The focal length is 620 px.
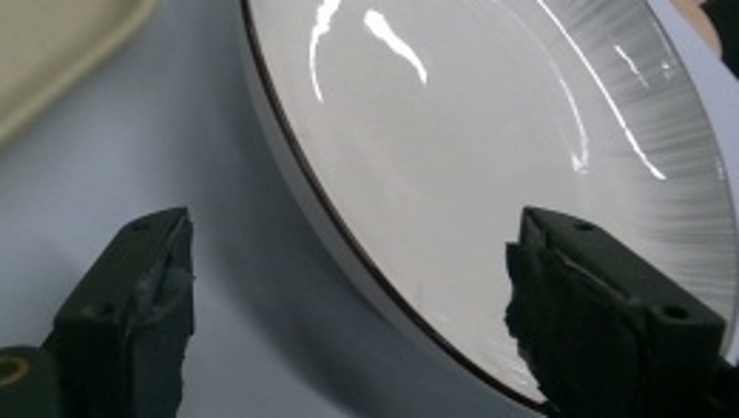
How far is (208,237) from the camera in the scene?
0.13 m

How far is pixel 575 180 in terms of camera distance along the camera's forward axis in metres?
0.22

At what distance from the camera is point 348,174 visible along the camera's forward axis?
0.16 metres

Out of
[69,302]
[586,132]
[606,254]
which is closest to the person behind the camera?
[69,302]

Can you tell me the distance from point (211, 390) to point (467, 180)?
10.1cm

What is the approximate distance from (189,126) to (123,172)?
2.0 centimetres

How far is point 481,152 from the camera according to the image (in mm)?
195

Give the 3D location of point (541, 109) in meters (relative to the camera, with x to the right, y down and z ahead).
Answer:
(0.058, -0.034, 0.220)

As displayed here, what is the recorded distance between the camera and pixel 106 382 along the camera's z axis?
0.214 ft

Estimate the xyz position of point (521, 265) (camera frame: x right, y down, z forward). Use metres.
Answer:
(0.024, 0.009, 0.100)

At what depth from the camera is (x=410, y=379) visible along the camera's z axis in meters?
0.15

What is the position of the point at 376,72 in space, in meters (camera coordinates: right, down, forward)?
(0.002, -0.038, 0.176)

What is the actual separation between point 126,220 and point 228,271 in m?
0.02

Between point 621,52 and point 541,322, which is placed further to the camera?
point 621,52

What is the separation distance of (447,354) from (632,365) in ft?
0.16

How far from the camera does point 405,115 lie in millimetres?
178

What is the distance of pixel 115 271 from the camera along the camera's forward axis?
7.5cm

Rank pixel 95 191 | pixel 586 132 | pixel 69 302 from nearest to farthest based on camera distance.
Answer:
pixel 69 302
pixel 95 191
pixel 586 132

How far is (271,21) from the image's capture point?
0.15 meters

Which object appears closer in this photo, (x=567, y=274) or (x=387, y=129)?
(x=567, y=274)

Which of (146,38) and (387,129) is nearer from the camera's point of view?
(146,38)

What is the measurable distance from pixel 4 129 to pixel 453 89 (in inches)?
5.24
